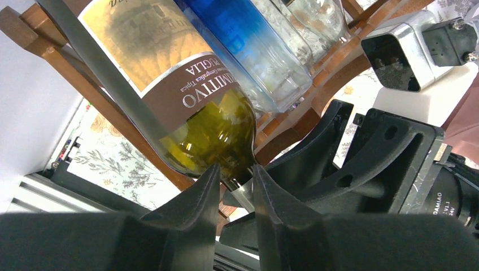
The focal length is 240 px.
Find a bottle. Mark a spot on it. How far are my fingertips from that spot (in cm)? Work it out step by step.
Where the fingertips would meet: pixel (237, 168), depth ~ 14.9 cm
Bottle: pixel (168, 82), depth ~ 13.6 cm
Ahead = object depth - fingertip depth = 13.6 - 14.9 = -1.3 cm
Right of the fingertips ~ -3.8 cm
Down from the fingertips ~ -5.0 cm
Total distance = sqrt(ahead**2 + right**2 + down**2) = sqrt((-1.3)**2 + (-3.8)**2 + (-5.0)**2) = 6.4 cm
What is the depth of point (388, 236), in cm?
3.2
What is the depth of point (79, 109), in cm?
45.5
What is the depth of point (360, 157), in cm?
12.7
